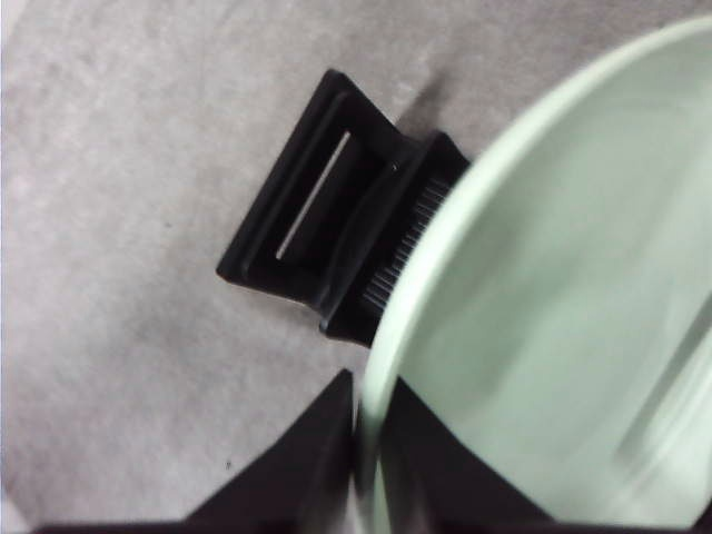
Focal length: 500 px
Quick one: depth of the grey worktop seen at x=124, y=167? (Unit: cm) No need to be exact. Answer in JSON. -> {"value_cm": 40}
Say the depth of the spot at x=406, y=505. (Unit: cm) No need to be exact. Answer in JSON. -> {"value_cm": 8}
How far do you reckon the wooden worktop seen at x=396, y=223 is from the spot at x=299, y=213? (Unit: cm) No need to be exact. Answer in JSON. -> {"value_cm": null}
